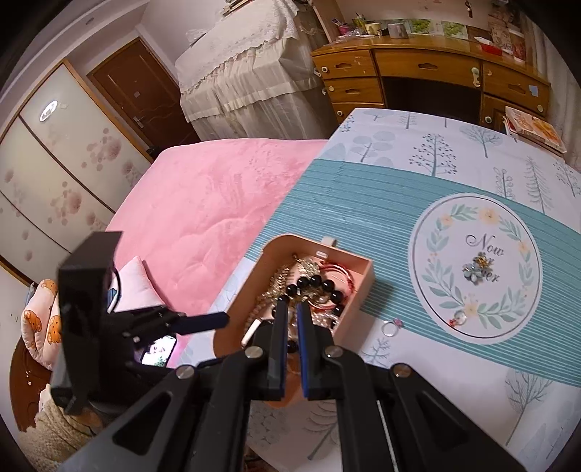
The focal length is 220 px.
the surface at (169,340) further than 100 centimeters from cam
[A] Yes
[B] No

B

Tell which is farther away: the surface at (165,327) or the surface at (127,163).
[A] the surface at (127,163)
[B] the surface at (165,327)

A

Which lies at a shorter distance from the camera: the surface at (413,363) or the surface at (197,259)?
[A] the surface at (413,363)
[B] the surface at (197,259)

A

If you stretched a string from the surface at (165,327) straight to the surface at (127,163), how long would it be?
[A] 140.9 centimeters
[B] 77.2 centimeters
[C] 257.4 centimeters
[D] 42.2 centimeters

C

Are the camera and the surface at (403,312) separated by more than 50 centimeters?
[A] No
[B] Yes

A

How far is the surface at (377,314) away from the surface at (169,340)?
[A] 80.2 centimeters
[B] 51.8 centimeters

B

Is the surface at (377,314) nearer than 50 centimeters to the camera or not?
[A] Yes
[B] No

A

